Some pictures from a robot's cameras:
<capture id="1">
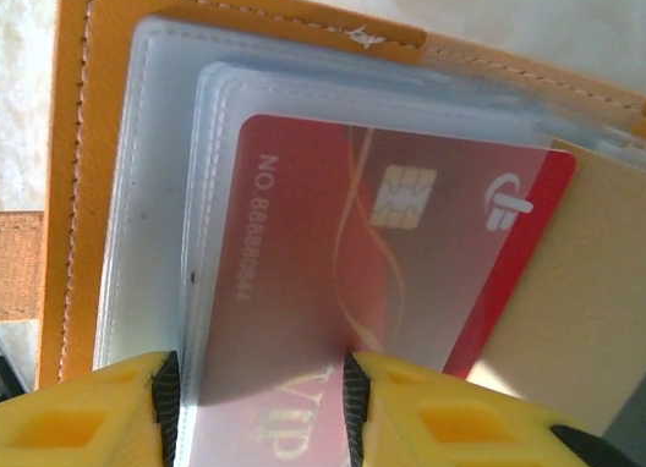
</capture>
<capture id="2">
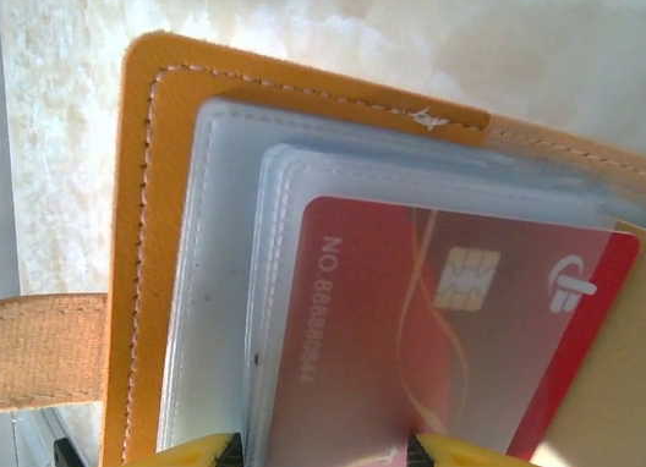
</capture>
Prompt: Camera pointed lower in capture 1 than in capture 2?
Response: yes

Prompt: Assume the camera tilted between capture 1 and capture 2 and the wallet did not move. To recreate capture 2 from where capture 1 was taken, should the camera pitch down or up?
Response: up

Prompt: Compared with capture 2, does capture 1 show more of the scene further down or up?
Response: down

